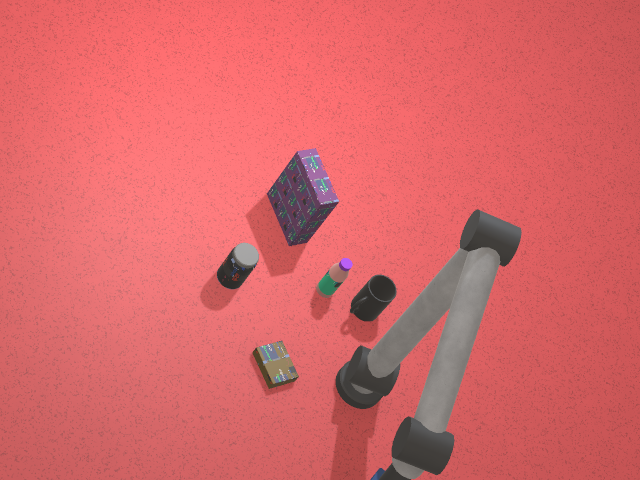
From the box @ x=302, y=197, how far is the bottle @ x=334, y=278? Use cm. Around 21cm
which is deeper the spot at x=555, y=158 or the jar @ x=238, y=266 The spot at x=555, y=158
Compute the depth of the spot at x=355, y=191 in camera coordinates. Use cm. Around 466cm
